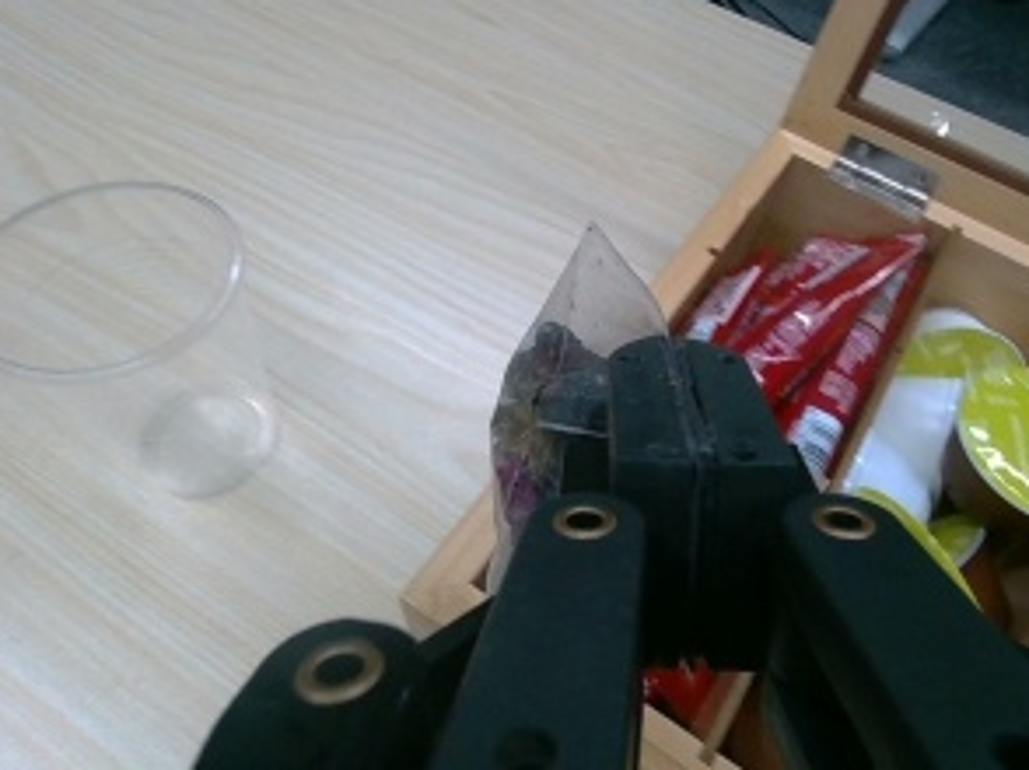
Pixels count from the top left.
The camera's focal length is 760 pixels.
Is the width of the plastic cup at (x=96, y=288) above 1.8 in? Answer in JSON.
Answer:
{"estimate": true}
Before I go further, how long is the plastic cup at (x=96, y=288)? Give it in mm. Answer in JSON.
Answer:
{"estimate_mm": 98}
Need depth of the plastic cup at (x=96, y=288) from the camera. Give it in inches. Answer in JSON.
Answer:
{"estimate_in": 9.6}
